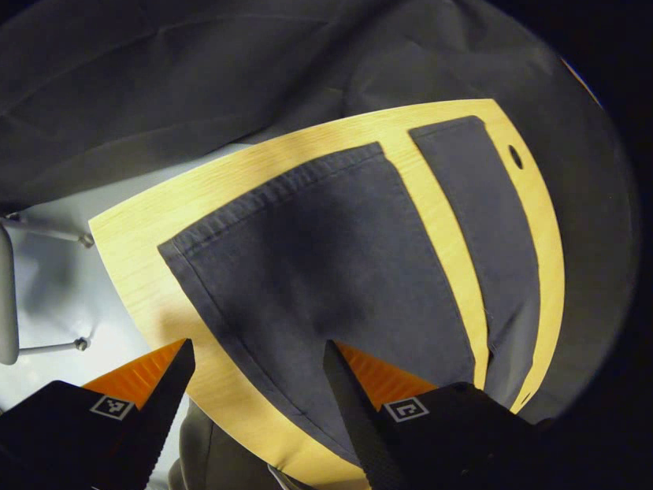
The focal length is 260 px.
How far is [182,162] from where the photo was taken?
76.0cm

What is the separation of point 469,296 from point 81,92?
2.609 feet

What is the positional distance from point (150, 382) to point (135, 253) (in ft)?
0.350

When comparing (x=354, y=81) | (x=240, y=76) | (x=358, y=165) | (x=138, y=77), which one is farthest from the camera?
(x=354, y=81)

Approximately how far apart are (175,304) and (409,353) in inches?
8.17

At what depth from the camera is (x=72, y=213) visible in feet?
2.063

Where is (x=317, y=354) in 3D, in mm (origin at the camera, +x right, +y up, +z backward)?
(-3, -95, -178)

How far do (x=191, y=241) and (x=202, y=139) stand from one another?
2.289ft

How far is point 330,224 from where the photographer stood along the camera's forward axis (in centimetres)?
18.9

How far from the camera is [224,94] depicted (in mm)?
496

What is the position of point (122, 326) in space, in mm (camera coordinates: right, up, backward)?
(-763, -379, -692)

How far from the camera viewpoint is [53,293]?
563mm

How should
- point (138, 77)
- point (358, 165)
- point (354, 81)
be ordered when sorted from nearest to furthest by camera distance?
point (358, 165)
point (138, 77)
point (354, 81)

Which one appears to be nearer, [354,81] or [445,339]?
[445,339]

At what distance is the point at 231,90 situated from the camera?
0.488 m

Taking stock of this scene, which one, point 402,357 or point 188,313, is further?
point 402,357

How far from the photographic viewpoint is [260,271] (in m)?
0.166

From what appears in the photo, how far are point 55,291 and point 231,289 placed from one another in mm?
1137

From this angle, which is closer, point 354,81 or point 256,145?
point 256,145

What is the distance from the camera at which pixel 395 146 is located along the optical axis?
23.0 cm

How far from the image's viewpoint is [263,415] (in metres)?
0.161

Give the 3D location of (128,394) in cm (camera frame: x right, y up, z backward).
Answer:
(-7.3, -7.1, -6.0)

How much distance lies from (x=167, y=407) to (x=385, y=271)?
18.4 centimetres
